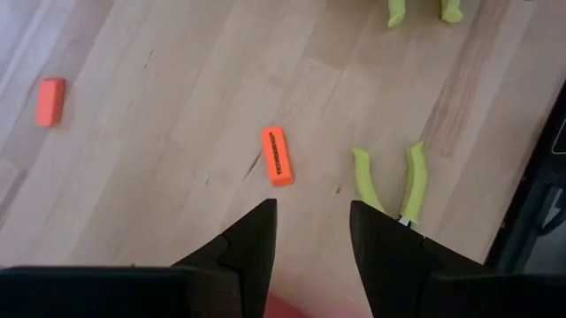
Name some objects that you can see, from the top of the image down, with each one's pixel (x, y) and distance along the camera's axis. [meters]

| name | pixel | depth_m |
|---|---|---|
| orange eraser | [50, 98] | 0.322 |
| orange eraser | [274, 147] | 0.283 |
| black plastic object | [544, 174] | 0.252 |
| pliers with green handles | [416, 189] | 0.253 |

